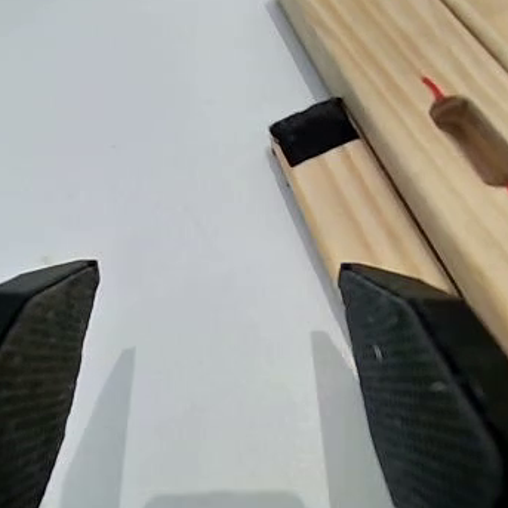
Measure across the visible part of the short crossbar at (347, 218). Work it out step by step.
True span: about 2.6 cm
Endpoints: (313, 240), (395, 190)
Apparent span = sqrt((395 - 313)^2 + (240 - 190)^2) = 96 px
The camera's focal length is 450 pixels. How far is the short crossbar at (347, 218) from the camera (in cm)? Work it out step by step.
Depth = focal length * true span / apparent span = 450 * 2.6 / 96 = 12.2 cm
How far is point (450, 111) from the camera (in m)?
0.122
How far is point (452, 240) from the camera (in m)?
0.106
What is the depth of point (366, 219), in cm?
12.2
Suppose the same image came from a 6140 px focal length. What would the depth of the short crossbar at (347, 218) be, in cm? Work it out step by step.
Depth = focal length * true span / apparent span = 6140 * 2.6 / 96 = 166.3 cm
